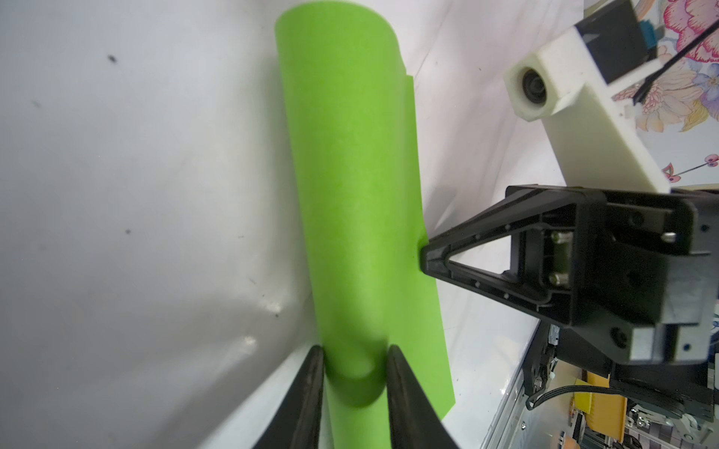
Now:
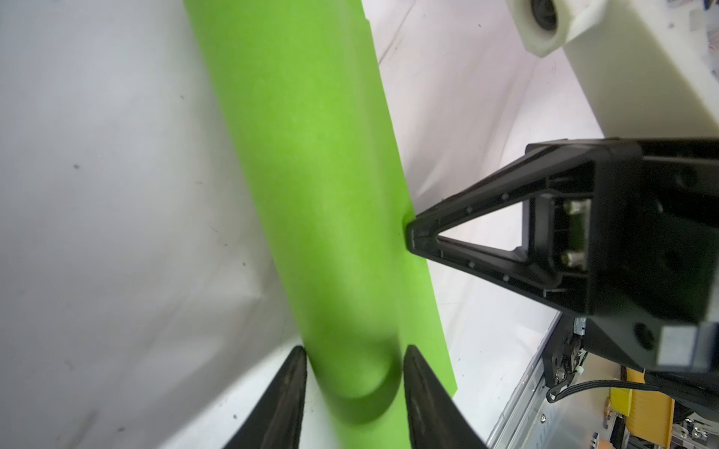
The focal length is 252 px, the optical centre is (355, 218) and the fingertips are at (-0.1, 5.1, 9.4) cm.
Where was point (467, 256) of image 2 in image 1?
[474, 276]
